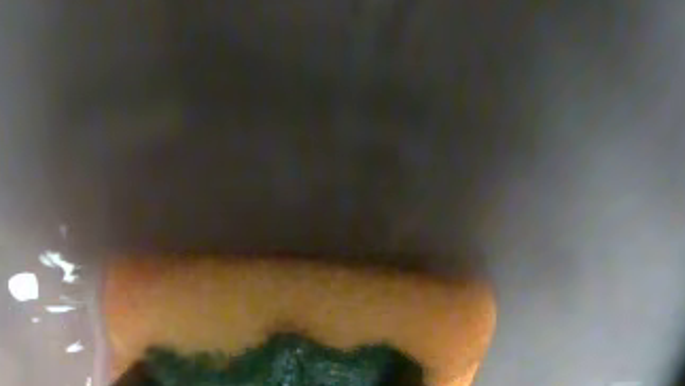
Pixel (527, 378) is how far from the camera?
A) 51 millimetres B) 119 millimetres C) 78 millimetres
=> B
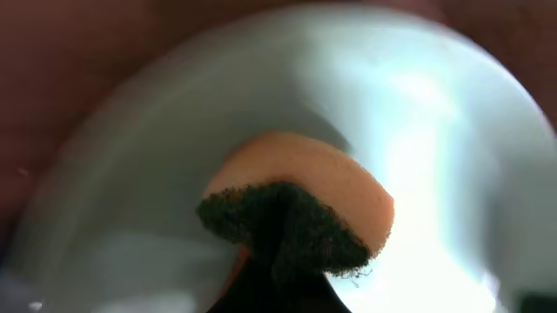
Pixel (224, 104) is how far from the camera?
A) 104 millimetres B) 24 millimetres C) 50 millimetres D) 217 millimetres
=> A
